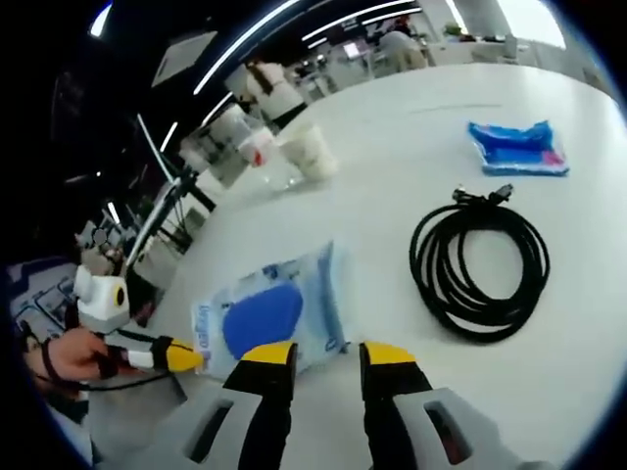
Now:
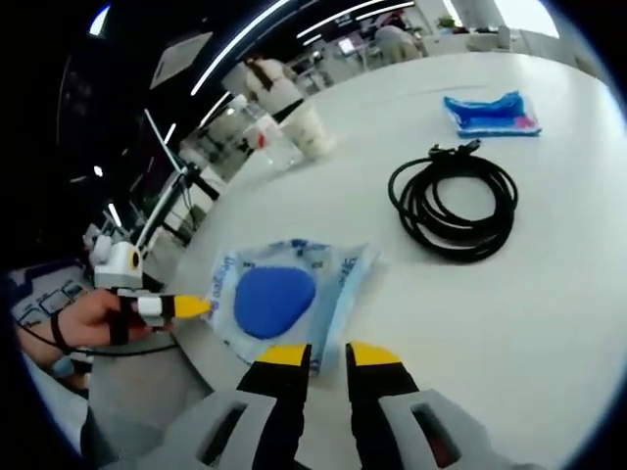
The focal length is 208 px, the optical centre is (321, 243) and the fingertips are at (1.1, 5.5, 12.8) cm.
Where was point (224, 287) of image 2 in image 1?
[210, 335]
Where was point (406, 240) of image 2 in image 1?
[423, 311]
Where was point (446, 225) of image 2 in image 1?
[469, 301]
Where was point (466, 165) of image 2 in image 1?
[495, 218]
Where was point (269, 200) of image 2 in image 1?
[265, 223]
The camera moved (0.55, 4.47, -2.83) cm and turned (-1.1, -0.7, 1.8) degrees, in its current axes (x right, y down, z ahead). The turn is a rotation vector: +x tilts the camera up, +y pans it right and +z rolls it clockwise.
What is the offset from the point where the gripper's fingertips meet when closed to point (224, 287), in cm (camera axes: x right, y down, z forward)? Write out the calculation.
In image 1: (210, 335)
Lens distortion: too large to triangulate
Estimated depth ~ 23.4 cm
Right of the camera ~ -12.1 cm
Down from the camera ~ 5.5 cm
Offset = (right, down, depth) - fingertips = (-12.1, 5.5, 23.4) - (1.1, 5.5, 12.8) = (-13.2, 0.0, 10.6) cm
Would closing now pinch that exact spot? no
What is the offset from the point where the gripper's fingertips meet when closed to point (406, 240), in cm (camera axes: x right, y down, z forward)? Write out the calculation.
In image 1: (423, 311)
Lens distortion: too large to triangulate
Estimated depth ~ 15.7 cm
Right of the camera ~ 6.7 cm
Down from the camera ~ -0.3 cm
Offset = (right, down, depth) - fingertips = (6.7, -0.3, 15.7) - (1.1, 5.5, 12.8) = (5.6, -5.8, 2.9) cm
Would closing now pinch that exact spot? no
